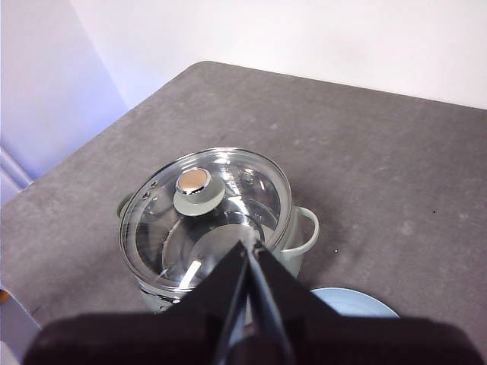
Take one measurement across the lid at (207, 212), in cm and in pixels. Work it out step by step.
Physical size ≈ 23.9 cm
Edges: (123, 253), (285, 175)
Size in the image = √((285 - 123)² + (253 - 175)²) = 180 px
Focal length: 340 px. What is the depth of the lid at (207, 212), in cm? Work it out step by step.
Distance from the camera = focal length × physical size / size in the image = 340 × 23.9 / 180 = 45.1 cm
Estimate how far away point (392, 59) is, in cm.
73.4
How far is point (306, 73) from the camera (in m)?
0.899
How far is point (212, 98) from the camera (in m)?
0.926
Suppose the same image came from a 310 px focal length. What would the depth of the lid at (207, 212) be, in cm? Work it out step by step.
Distance from the camera = focal length × physical size / size in the image = 310 × 23.9 / 180 = 41.2 cm
